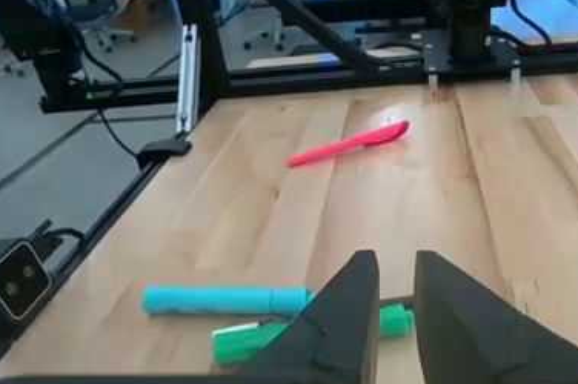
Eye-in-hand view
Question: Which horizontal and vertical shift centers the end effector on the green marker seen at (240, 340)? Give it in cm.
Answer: left: 8 cm / down: 13 cm

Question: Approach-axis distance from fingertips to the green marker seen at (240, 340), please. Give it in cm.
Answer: approximately 15 cm

